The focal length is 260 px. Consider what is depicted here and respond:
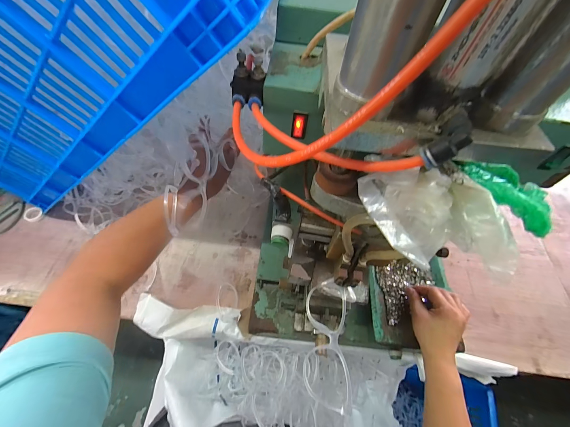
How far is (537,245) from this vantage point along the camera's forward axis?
612 millimetres

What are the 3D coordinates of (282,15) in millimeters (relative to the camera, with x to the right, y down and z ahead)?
(-2, -185, 238)

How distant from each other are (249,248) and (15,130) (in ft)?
1.328

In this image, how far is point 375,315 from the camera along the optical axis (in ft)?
1.418

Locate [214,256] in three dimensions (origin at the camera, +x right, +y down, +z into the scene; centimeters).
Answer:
(-15.1, 9.3, 54.5)

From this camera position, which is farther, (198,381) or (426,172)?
(198,381)

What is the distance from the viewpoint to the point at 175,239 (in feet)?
1.832

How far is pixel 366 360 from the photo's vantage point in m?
0.616

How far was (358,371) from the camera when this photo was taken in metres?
0.607

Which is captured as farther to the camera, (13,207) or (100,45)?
(13,207)

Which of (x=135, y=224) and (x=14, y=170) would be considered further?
(x=14, y=170)

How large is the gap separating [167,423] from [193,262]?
29.2 cm

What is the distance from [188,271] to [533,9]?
1.827 feet

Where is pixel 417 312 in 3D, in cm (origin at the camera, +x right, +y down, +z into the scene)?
(21.0, 15.7, 40.3)

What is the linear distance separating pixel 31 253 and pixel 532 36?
0.779 m

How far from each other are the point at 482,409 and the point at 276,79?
101.0 centimetres

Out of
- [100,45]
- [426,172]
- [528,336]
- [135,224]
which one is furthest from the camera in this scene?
[528,336]

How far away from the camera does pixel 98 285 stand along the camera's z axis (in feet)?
0.865

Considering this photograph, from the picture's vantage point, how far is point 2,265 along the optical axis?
0.509 m

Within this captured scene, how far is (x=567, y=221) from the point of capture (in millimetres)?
672

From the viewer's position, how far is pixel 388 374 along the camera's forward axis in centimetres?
75.0

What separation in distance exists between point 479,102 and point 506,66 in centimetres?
2.1

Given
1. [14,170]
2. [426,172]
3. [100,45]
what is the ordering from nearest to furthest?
[426,172] < [100,45] < [14,170]
